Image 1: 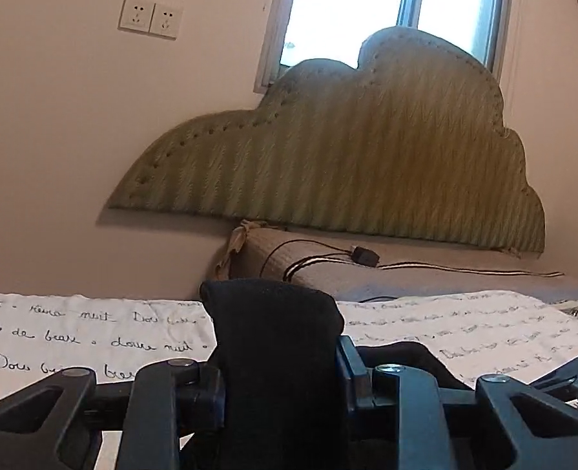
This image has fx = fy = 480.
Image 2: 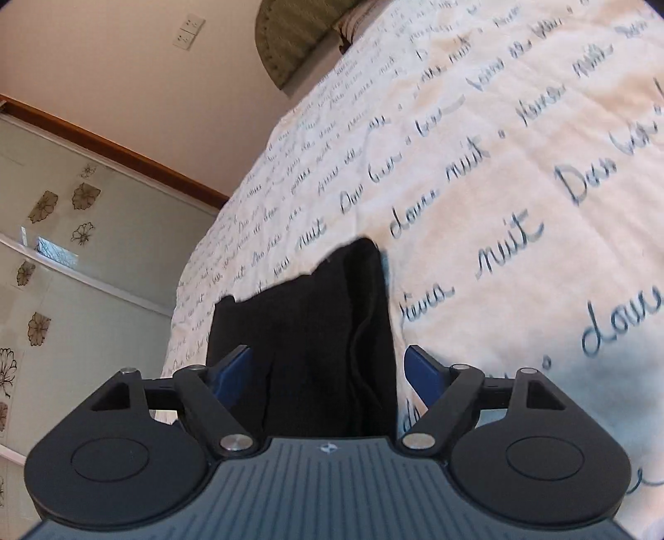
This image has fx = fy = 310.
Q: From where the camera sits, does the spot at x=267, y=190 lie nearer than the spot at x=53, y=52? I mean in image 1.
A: nope
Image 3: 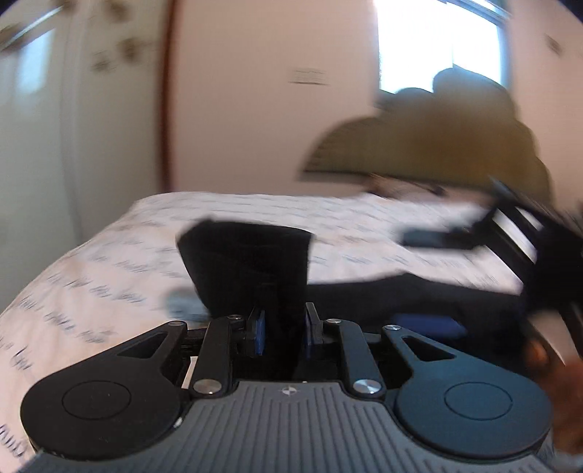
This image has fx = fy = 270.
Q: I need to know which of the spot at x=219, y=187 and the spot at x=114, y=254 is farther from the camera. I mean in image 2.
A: That's the spot at x=219, y=187.
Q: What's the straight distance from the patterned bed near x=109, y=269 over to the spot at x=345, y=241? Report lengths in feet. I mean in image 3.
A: Roughly 1.2 feet.
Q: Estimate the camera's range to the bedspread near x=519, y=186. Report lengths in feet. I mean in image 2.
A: I'd estimate 0.5 feet.
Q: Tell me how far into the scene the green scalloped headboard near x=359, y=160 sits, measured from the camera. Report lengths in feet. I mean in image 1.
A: The green scalloped headboard near x=359, y=160 sits about 5.3 feet away.
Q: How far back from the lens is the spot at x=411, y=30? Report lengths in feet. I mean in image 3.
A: The spot at x=411, y=30 sits about 3.8 feet away.
